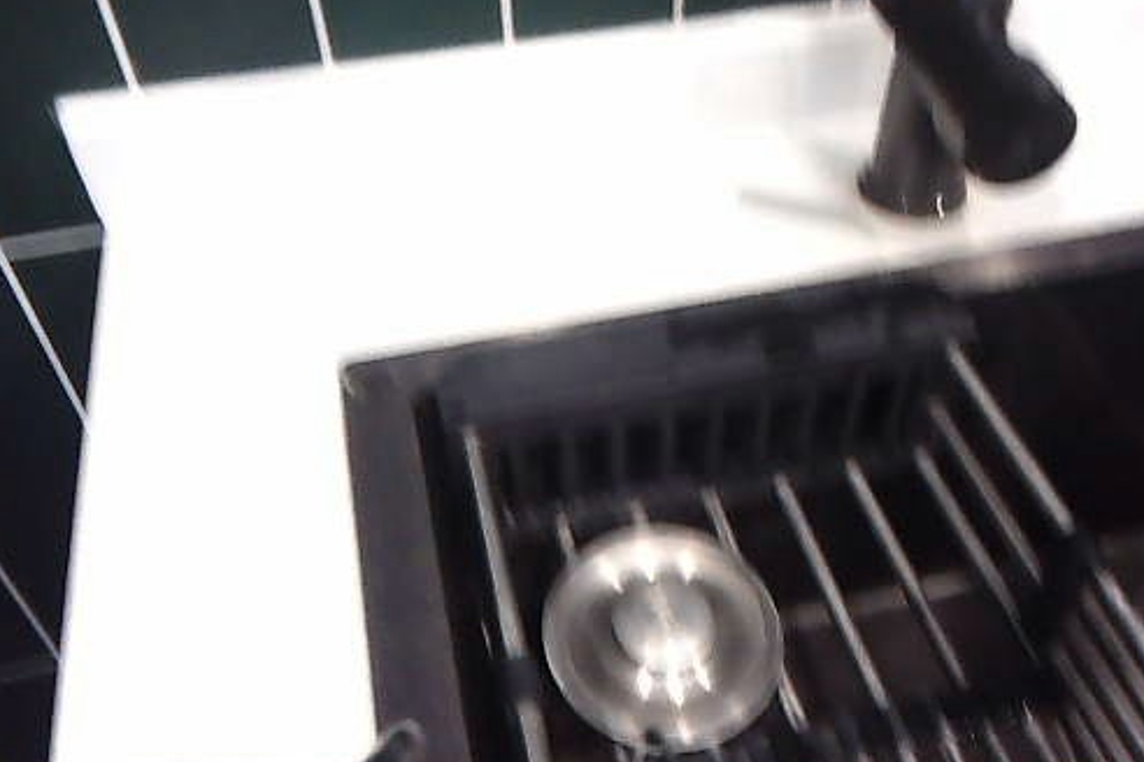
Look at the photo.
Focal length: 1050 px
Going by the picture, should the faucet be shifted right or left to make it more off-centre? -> right
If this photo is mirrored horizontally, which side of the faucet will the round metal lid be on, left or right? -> right
